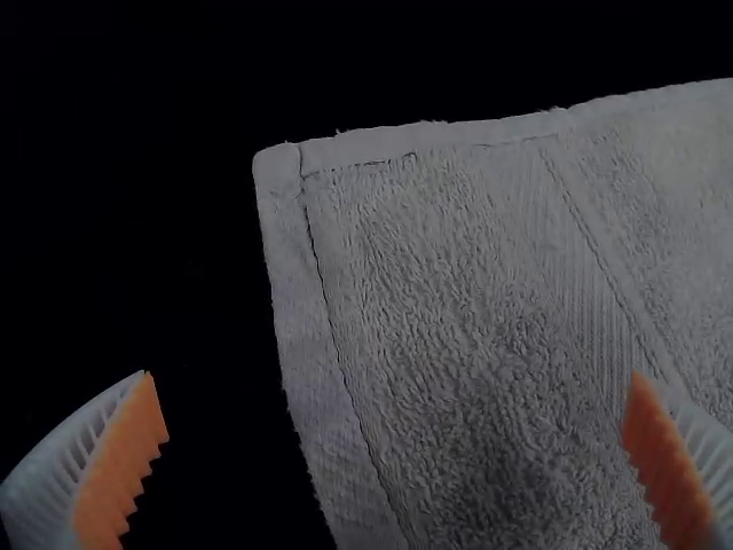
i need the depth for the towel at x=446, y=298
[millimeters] 147 mm
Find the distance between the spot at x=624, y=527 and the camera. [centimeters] 12.4 cm
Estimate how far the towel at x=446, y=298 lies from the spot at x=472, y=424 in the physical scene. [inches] 1.2 in
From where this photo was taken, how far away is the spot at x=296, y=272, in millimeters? 147 mm
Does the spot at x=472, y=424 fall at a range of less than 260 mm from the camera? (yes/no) yes
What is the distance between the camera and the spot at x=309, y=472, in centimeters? 12.8 cm
